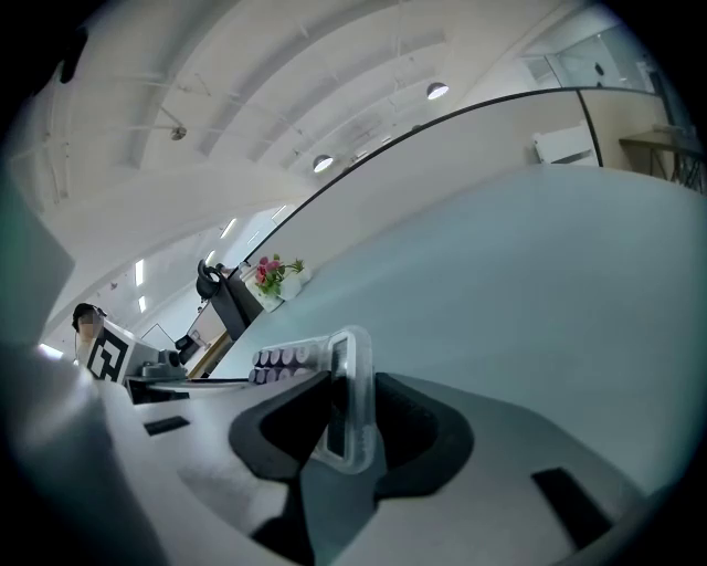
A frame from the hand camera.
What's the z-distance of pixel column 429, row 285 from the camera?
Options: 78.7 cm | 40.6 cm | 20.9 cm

20.9 cm

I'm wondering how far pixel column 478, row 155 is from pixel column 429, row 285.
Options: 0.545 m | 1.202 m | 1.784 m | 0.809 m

0.545 m

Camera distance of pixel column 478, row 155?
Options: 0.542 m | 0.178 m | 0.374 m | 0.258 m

0.374 m

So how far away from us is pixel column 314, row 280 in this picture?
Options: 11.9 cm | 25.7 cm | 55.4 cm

55.4 cm

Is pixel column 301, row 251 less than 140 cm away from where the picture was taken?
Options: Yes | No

Yes

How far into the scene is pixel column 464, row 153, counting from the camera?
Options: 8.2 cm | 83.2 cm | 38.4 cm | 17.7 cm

38.4 cm

